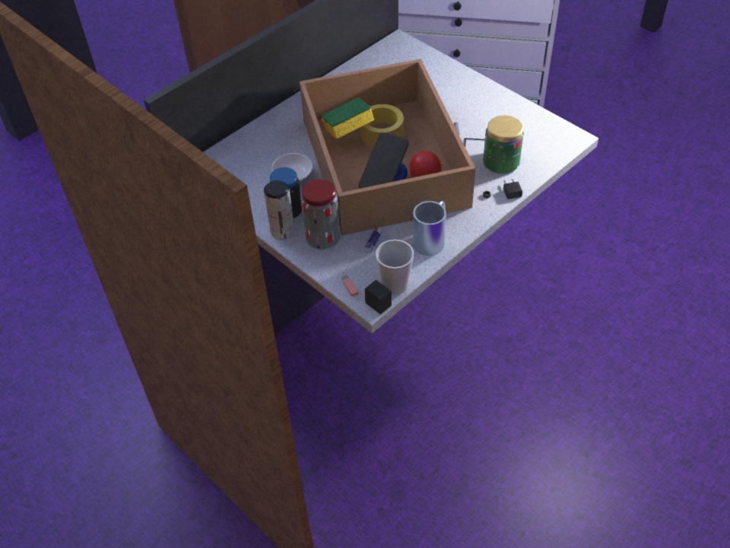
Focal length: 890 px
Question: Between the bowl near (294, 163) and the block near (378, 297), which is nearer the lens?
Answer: the block

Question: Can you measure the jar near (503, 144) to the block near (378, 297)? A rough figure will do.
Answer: 0.5 m

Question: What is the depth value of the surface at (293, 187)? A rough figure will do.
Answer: 1.9 m

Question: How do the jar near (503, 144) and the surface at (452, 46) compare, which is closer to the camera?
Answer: the jar near (503, 144)

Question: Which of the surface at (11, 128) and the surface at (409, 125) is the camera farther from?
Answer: the surface at (11, 128)

